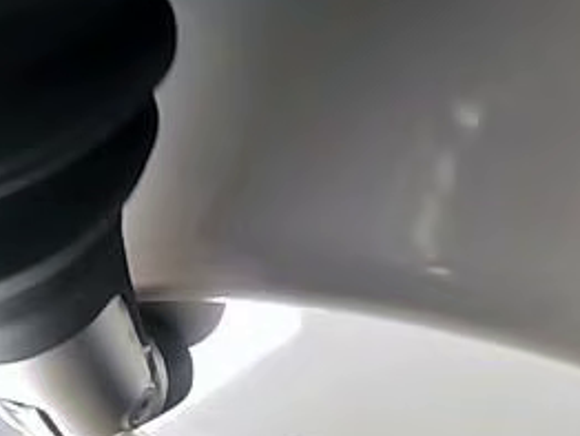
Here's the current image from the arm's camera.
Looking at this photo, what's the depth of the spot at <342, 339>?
13.7 cm.
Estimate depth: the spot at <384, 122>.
8.8 cm.
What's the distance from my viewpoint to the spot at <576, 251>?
8.1 cm.
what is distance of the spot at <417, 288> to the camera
8.4 cm.
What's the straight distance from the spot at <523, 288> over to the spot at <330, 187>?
2.7 cm.
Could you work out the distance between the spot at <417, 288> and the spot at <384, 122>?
2.1 cm.
